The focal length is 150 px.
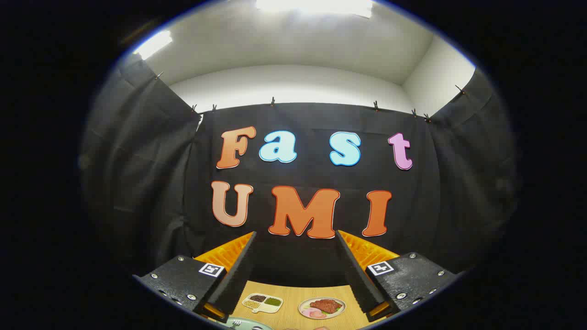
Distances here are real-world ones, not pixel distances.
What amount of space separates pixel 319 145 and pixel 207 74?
6.903ft

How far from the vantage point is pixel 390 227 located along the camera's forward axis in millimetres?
667

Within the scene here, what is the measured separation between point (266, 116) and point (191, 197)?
0.79 meters

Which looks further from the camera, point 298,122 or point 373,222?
point 298,122

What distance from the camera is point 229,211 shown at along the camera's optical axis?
0.80m

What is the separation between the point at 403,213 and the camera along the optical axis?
667 mm

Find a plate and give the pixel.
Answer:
(247, 324)

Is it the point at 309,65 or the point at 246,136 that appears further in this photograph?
the point at 309,65

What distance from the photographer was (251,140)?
850mm

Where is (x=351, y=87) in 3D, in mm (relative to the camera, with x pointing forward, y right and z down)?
(1344, 601, -1056)

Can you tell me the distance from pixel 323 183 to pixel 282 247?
1.523 feet

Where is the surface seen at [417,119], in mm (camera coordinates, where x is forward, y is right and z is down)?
(713, 817, -401)

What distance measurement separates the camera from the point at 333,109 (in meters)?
0.83

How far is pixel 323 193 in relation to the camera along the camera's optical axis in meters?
0.74

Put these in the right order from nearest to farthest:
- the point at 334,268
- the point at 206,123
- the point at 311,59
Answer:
1. the point at 334,268
2. the point at 206,123
3. the point at 311,59

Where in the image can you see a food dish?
(322, 307)

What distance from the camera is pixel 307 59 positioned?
1.31 meters

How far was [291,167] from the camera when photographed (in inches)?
31.07

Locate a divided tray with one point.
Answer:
[263,302]

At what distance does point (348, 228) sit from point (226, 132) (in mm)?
980
